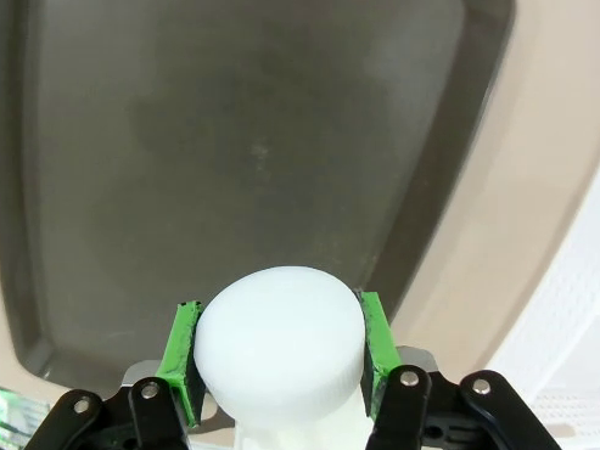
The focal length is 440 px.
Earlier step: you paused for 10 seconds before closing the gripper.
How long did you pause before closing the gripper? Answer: 10 seconds
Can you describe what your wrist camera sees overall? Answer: Your gripper is holding a white object in front of a large, dark grey tray-like surface. A beige surface surrounds the tray, and there is something white with a perforated texture off to the right.
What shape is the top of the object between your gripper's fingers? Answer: It is smooth and rounded, like a dome.
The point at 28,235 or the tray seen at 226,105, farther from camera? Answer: The point at 28,235
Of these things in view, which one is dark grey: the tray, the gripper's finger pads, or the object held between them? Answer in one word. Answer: Tray
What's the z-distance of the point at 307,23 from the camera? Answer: 22.2 cm
